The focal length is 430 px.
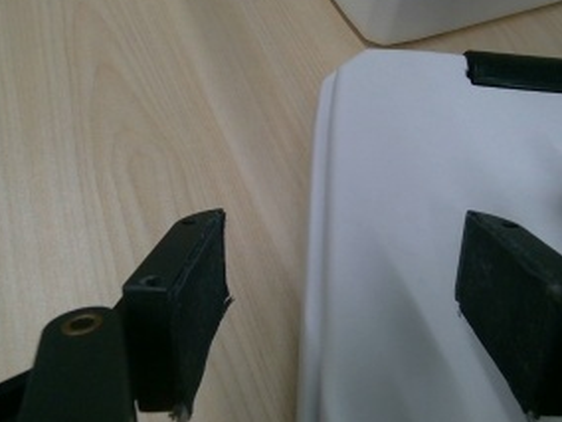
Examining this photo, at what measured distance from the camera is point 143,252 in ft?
0.51

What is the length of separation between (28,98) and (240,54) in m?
0.09

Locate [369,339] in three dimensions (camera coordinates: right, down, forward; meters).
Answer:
(0.024, 0.035, 0.116)

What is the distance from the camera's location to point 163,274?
7.1 cm

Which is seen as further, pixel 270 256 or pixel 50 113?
pixel 50 113

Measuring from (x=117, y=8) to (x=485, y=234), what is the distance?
7.85 inches

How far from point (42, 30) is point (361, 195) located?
6.62 inches

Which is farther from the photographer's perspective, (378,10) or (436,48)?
(436,48)

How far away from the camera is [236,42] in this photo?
20.1 cm

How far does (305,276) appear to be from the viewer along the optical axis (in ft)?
0.45

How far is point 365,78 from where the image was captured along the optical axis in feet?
0.52

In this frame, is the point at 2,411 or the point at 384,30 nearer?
the point at 2,411

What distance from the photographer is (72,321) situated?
66 millimetres

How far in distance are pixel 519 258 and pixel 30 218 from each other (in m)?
0.16

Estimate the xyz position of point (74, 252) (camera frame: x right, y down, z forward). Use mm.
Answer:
(-72, 15, 153)

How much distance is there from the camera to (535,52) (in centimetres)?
20.7

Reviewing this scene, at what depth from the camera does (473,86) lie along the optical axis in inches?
6.19

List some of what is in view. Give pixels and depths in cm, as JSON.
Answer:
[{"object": "white lid", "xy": [406, 169], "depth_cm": 14.1}]
